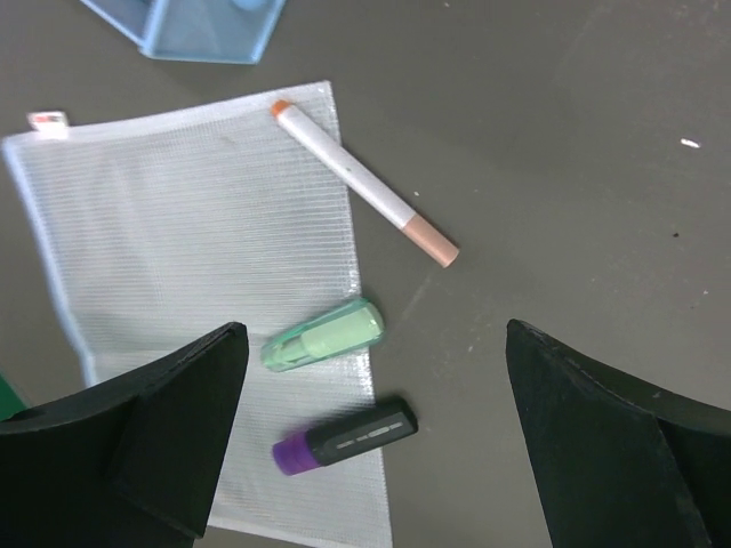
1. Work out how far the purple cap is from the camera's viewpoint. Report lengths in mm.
Close to 298 mm.
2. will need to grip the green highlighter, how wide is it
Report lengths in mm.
roughly 25 mm
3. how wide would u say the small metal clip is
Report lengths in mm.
I can't answer that: there isn't a small metal clip in the photo.
